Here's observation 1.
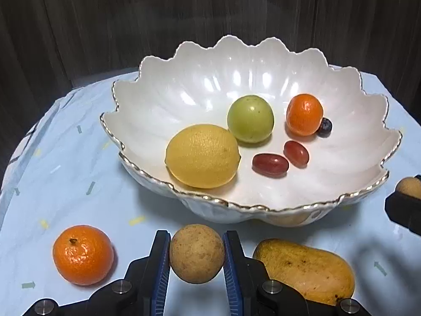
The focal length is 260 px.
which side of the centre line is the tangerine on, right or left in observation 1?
Left

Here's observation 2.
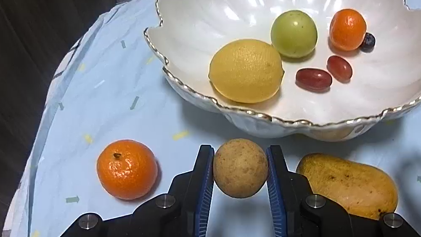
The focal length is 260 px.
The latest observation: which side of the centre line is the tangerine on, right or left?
Left

